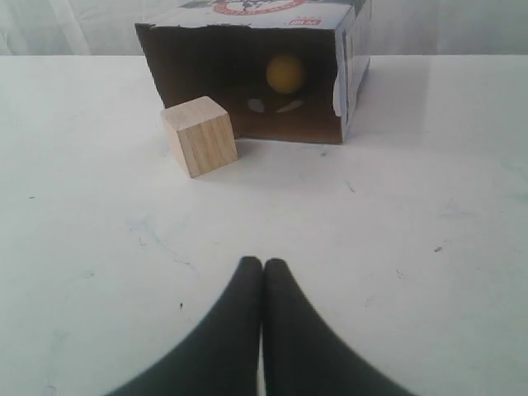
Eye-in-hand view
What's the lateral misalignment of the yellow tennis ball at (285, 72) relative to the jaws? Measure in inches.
Around 1.1in right.

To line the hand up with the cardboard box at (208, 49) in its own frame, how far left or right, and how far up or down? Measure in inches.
Shift 2.2in left and 2.0in up.

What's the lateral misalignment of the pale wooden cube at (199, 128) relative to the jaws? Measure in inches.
Around 2.5in left.

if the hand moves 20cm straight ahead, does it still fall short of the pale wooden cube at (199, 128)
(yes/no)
Yes

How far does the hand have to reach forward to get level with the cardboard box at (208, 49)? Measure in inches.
14.9in forward.

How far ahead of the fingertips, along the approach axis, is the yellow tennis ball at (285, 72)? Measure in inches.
13.7in from the fingertips.

